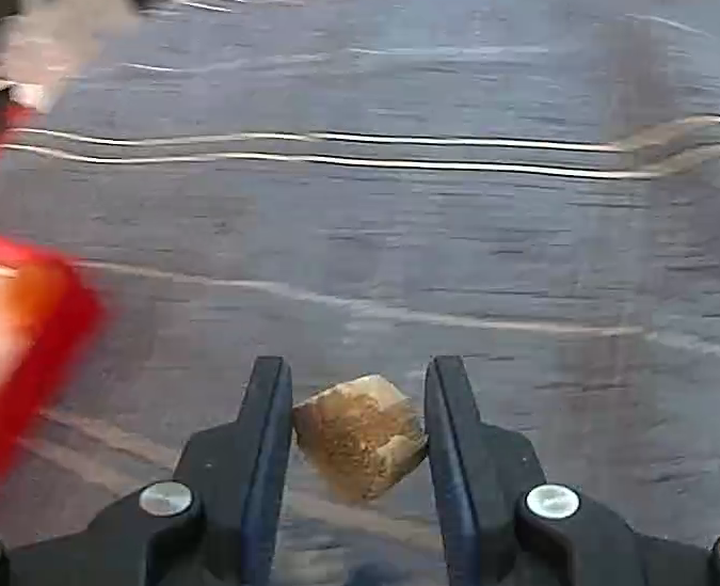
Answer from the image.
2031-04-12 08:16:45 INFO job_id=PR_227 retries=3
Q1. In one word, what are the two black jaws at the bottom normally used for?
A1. Gripping

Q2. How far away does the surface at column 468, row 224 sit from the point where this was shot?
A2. Roughly 0.228m.

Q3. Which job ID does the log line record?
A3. PR_227

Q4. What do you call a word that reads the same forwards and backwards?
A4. A palindrome

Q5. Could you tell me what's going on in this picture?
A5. A black two-fingered gripper holds a small brownish chunk above a greyish surface with pale lines, with a blurry red object off to the left.

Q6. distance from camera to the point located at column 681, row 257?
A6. Roughly 0.191m.

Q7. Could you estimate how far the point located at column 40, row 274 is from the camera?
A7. Roughly 0.233m.

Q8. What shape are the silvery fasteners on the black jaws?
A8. Round, like small discs

